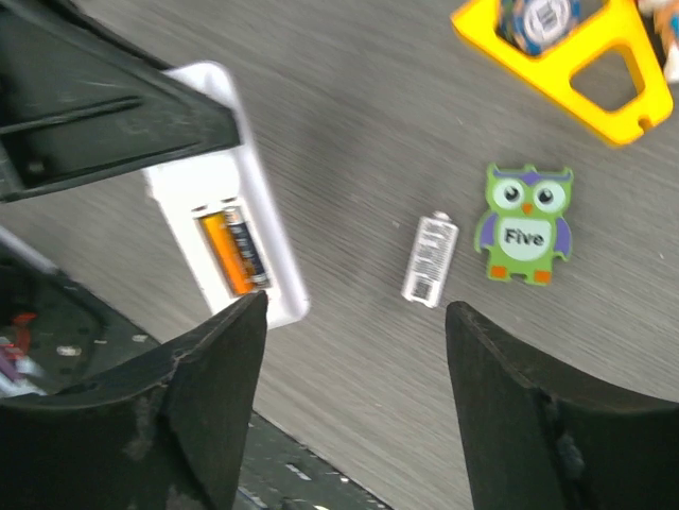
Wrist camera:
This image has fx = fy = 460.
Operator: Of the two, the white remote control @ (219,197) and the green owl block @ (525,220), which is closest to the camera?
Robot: It's the white remote control.
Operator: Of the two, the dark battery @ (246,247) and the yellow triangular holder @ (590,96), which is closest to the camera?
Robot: It's the dark battery.
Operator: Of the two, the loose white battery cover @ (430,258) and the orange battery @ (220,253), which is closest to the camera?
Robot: It's the orange battery.
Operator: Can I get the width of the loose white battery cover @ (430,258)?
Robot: That'd be about 2.6 cm.
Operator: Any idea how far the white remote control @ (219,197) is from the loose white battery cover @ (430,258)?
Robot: Looks like 14.6 cm.
